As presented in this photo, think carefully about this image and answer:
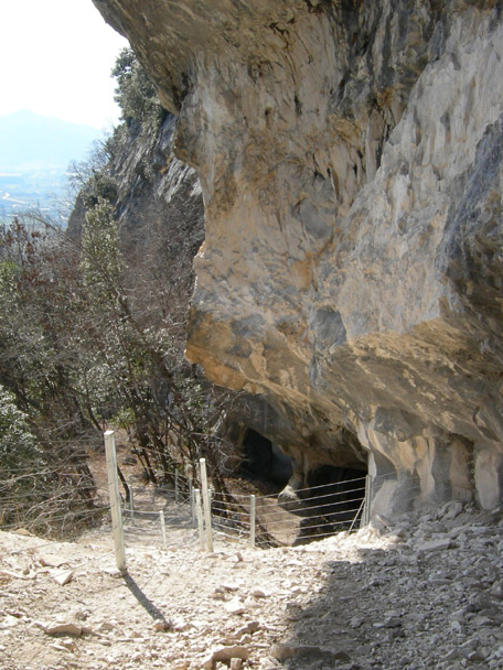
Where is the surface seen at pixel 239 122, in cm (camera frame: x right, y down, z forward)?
(-15, -273, 964)

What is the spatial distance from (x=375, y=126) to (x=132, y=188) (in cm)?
1835

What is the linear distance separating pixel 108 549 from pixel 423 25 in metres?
5.33

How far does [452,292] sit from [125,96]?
24074 mm

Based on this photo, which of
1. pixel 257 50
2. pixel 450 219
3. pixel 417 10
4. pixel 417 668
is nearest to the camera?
pixel 417 668

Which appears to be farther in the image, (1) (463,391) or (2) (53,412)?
(2) (53,412)

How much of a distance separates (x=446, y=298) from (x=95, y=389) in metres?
11.4

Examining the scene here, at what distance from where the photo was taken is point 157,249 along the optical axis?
758 inches

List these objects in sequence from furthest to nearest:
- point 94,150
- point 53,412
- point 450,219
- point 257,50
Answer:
point 94,150, point 53,412, point 257,50, point 450,219

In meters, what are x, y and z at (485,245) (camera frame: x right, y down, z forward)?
(1.50, -0.58, 4.75)

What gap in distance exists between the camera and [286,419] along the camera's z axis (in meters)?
15.9

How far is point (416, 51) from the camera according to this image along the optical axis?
6.81 metres

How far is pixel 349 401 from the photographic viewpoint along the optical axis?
361 inches

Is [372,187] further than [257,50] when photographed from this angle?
No

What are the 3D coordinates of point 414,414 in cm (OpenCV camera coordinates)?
(183, 90, 836)

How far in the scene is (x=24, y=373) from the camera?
1685 cm

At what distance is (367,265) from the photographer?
293 inches

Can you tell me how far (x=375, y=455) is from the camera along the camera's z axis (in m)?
9.73

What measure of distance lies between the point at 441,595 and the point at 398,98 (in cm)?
458

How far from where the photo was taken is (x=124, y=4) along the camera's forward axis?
8.65 metres

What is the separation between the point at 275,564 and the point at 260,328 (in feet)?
15.5

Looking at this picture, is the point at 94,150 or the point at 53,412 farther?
the point at 94,150

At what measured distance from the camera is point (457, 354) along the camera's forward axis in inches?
247
